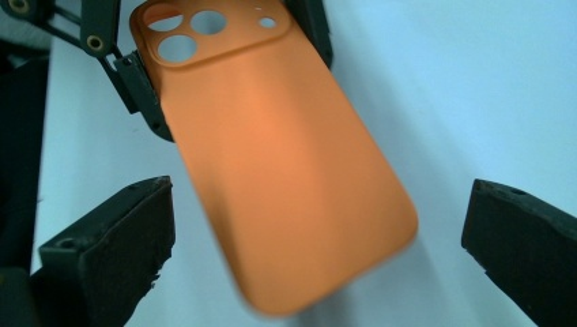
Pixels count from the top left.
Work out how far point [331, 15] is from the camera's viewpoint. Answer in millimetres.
Approximately 250 mm.

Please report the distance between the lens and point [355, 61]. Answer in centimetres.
Maybe 22.9 cm.

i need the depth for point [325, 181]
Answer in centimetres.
The depth is 11.7 cm.

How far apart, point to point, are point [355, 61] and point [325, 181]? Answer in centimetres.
That's roughly 14.6 cm.

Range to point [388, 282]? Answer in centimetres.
It's about 16.1 cm away.

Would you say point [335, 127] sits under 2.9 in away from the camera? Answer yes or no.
No

